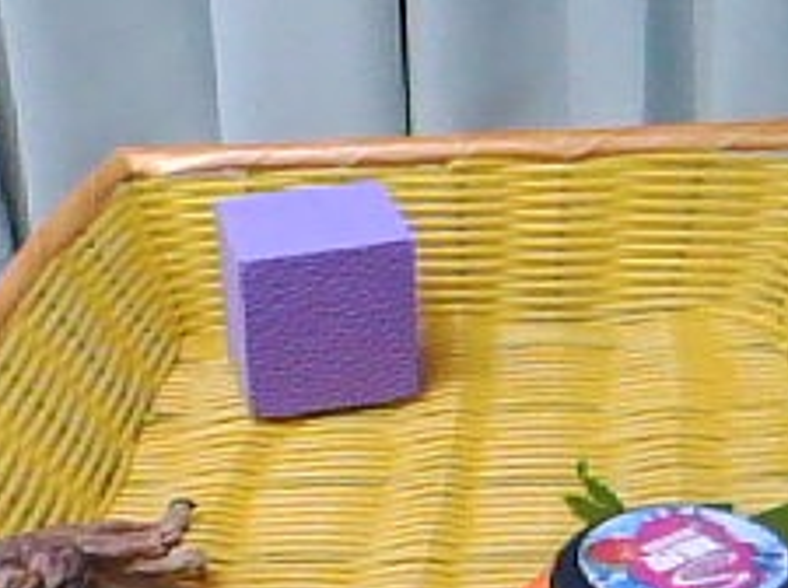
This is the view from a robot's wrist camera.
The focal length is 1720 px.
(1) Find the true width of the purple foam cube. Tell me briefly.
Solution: I'd estimate 62 millimetres.
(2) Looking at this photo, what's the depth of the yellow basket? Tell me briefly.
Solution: I'd estimate 627 millimetres.
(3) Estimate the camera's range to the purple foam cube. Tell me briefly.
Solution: Estimated at 568 millimetres.
